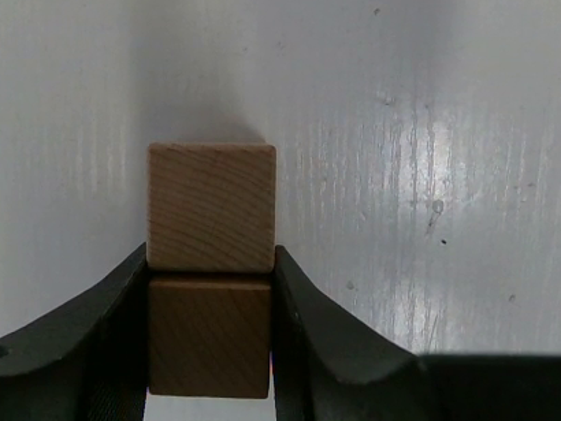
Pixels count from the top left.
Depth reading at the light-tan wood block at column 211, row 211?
Around 4.8 inches
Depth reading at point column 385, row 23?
Around 5.8 inches
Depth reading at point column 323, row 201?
Around 6.2 inches
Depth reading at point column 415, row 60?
Around 5.9 inches
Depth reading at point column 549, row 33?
Around 5.9 inches
